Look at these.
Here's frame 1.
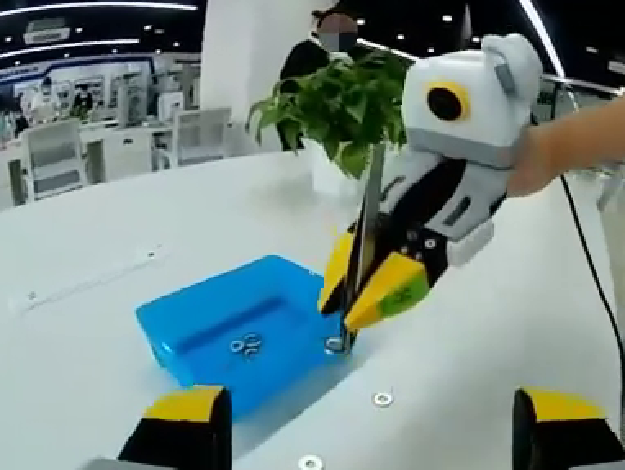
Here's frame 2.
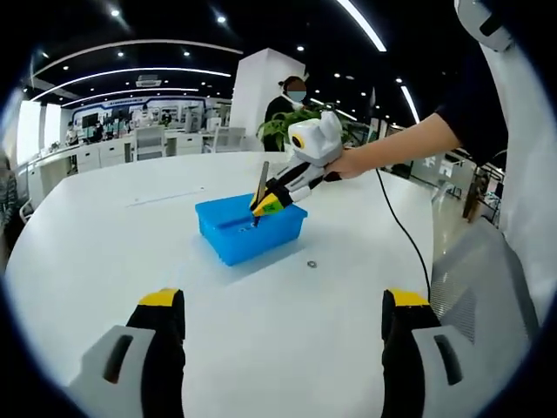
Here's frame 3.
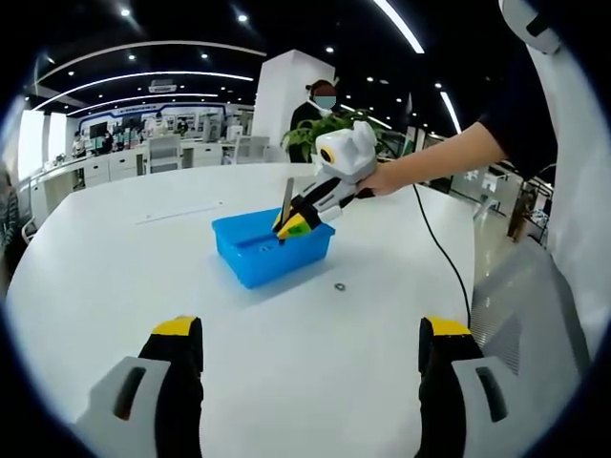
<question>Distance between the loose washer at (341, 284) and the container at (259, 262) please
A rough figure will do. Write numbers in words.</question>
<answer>Thirteen centimetres</answer>
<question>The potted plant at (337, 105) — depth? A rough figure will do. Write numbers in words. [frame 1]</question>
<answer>Sixty-four centimetres</answer>
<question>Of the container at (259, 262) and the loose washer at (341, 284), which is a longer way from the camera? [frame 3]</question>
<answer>The loose washer</answer>
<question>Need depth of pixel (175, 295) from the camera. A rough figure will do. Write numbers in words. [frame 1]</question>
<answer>Twenty-nine centimetres</answer>
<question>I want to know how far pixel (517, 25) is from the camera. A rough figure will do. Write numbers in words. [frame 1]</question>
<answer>Three hundred fifty-nine centimetres</answer>
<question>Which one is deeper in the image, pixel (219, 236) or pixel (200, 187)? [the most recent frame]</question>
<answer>Pixel (200, 187)</answer>
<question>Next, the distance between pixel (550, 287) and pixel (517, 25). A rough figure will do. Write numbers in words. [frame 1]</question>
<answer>Five hundred seven centimetres</answer>
